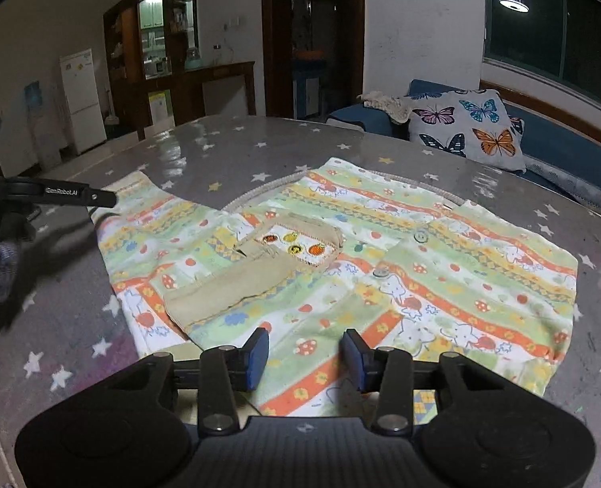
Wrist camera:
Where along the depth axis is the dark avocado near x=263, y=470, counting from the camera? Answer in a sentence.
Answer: I don't see any dark avocado in this image.
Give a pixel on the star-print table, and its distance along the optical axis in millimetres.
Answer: x=233, y=155, 458 mm
